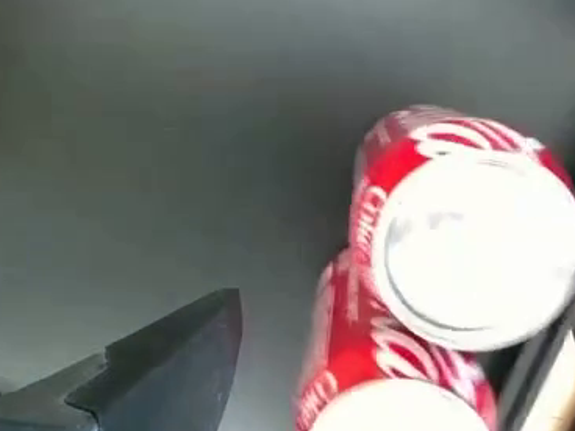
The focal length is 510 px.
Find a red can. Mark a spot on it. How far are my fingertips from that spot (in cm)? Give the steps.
Where the fingertips would meet: at (408, 313), depth ≈ 10.9 cm
Red can: at (394, 402), depth ≈ 14.6 cm
Forward = object depth − fingertip depth = 14.6 − 10.9 = 3.7 cm
Right of the fingertips ≈ 0.0 cm
Down from the fingertips ≈ 3.2 cm
Distance = √(forward² + right² + down²) = √(3.7² + 0.0² + 3.2²) = 4.9 cm
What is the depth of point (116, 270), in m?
0.27
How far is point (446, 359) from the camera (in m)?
0.15
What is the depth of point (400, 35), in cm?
23.4
